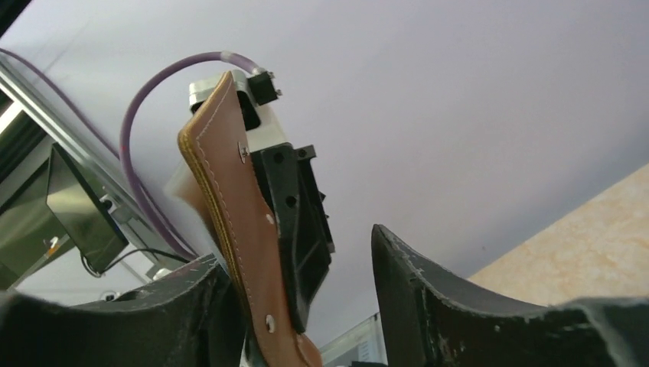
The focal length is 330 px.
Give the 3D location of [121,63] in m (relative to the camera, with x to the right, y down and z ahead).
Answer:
(-0.387, -0.232, 0.623)

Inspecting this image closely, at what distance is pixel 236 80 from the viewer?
22.7 centimetres

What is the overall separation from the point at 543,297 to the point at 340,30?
55.9 cm

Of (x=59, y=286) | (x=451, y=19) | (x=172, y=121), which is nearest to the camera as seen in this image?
(x=451, y=19)

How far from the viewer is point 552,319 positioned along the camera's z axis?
3.8 centimetres

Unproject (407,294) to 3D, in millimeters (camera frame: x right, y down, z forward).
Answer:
(22, 29, 87)

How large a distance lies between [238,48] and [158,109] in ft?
0.654

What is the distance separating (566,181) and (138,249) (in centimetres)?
90.2

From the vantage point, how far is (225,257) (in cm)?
9.8

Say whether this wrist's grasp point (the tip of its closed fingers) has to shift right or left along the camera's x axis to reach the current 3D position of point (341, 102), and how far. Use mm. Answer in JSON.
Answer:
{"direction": "right", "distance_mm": 36}

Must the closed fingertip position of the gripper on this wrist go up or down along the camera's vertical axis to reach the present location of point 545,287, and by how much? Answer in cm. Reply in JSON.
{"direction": "down", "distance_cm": 14.4}

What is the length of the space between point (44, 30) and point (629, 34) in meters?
1.051

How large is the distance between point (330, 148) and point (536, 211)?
44.2cm

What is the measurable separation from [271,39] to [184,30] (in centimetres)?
15.9

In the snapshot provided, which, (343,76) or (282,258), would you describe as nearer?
(282,258)

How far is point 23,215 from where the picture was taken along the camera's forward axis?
358.2cm

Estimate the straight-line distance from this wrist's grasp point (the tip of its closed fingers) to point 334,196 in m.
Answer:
0.539

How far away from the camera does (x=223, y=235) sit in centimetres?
9.3

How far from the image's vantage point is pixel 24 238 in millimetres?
3584

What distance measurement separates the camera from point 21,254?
11.788 feet

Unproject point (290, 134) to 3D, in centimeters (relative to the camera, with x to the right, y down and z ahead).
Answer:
(-6.7, -10.0, 65.1)

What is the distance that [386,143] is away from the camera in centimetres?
64.7

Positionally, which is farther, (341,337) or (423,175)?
(341,337)

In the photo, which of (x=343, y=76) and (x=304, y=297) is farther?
(x=343, y=76)

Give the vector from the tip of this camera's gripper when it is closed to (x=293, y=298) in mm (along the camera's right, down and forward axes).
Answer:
(-13, 42, 35)

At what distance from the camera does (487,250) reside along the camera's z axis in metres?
0.707

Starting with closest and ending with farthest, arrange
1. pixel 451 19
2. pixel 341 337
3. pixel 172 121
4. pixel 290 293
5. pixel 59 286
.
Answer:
1. pixel 290 293
2. pixel 451 19
3. pixel 172 121
4. pixel 341 337
5. pixel 59 286
